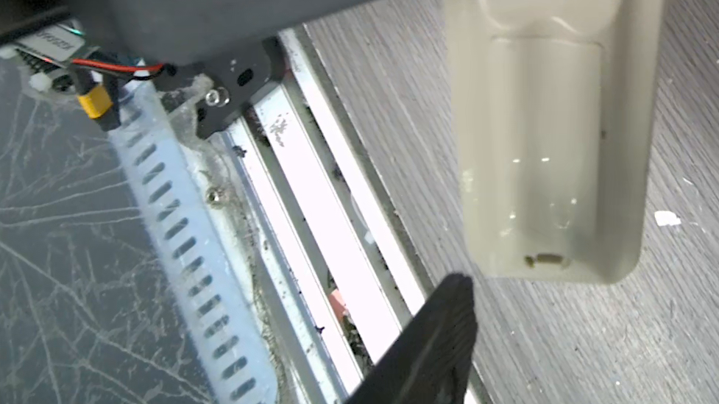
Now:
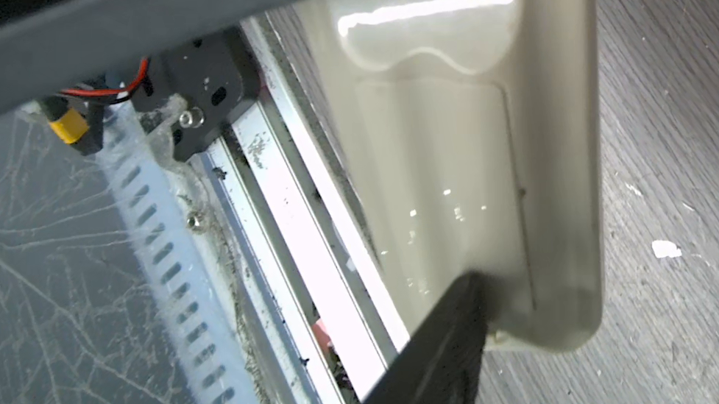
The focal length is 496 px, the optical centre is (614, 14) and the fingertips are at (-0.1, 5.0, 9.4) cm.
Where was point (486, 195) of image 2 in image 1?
[576, 135]
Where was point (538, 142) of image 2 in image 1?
[619, 94]
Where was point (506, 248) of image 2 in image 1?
[584, 180]
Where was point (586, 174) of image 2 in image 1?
[647, 124]
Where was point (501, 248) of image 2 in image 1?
[581, 180]
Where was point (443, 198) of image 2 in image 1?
[541, 137]
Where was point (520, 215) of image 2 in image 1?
[599, 153]
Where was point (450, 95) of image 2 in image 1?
[562, 51]
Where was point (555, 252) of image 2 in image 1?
[618, 187]
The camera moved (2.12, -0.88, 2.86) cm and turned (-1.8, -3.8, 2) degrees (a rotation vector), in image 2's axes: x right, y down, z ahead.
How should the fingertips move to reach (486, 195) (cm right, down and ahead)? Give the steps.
Match in image 1: (576, 135)
Lens distortion: small
Without the rotation = (576, 135) rotated by (1.8, 3.8, -2) degrees = (613, 119)
Shift in x = 613 - 486 = 127 px
Pixels from centre = 613 - 614 = -1 px
Depth = (focal length * move right - pixels from centre * move ahead) / shift = (496 * 2.12 - (-1) * 2.86) / 127 = (1051.52 - (-2.86)) / 127 = 1054.38 / 127 = 8.3 cm
Right of the camera ≈ -2.1 cm
Down from the camera ≈ 2.8 cm
Offset = (right, down, depth) - fingertips = (-2.1, 2.8, 8.3) - (-0.1, 5.0, 9.4) = (-2.0, -2.2, -1.1) cm
Between the fingers? no
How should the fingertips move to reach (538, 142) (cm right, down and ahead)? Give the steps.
Match in image 1: (619, 94)
Lens distortion: small
Without the rotation = (619, 94) rotated by (1.8, 3.8, -2) degrees = (654, 78)
Shift in x = 654 - 538 = 116 px
Pixels from centre = 654 - 614 = 40 px
Depth = (focal length * move right - pixels from centre * move ahead) / shift = (496 * 2.12 - 40 * 2.86) / 116 = (1051.52 - 114.4) / 116 = 937.12 / 116 = 8.1 cm
Right of the camera ≈ -1.2 cm
Down from the camera ≈ 1.9 cm
Offset = (right, down, depth) - fingertips = (-1.2, 1.9, 8.1) - (-0.1, 5.0, 9.4) = (-1.1, -3.1, -1.3) cm
Between the fingers? no
